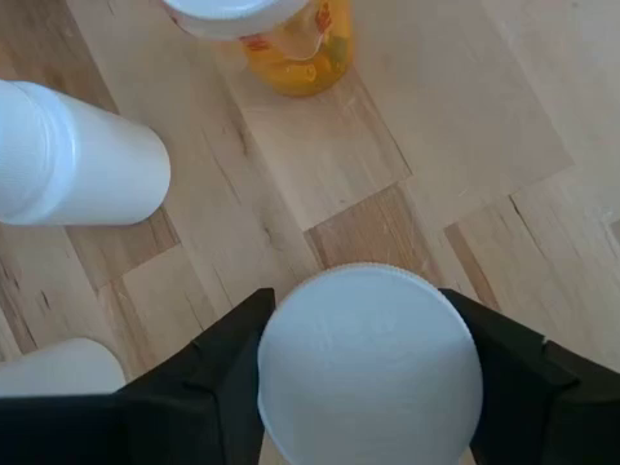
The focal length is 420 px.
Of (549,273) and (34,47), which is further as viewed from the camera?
(34,47)

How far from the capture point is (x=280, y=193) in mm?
154

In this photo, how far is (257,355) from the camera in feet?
0.268

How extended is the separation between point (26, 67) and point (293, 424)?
18.5 centimetres

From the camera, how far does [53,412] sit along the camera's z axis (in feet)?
0.116

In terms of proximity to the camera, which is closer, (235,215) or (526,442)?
(526,442)

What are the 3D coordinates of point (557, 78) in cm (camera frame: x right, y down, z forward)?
(8.1, -5.0, 13.3)

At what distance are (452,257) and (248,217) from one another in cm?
7.4

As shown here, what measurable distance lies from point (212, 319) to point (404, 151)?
0.094 meters

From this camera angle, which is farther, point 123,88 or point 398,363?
point 123,88

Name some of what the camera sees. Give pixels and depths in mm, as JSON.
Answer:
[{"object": "sixth bottle", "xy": [366, 355], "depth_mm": 79}, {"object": "white bottle", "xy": [31, 149], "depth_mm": 102}]

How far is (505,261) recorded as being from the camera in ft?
0.450

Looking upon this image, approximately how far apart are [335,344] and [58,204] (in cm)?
8.6

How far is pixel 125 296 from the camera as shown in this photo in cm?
16.8

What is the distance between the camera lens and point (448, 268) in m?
0.141

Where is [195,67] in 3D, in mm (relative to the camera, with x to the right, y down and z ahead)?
(-44, -63, 161)

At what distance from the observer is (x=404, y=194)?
144 millimetres

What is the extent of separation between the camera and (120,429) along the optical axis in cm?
3.6
